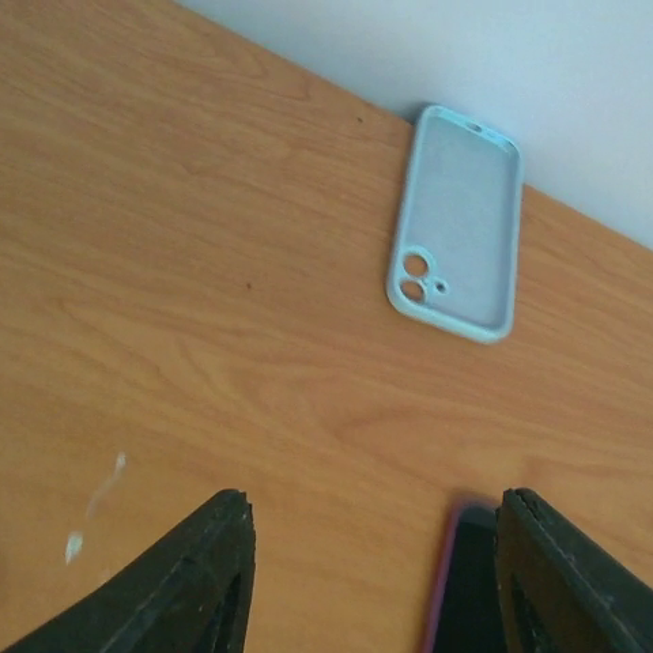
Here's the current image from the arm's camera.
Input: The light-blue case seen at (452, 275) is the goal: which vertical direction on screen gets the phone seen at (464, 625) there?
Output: Up.
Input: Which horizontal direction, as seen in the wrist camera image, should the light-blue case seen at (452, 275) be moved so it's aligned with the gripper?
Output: Left.
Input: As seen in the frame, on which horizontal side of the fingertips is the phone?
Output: Right.
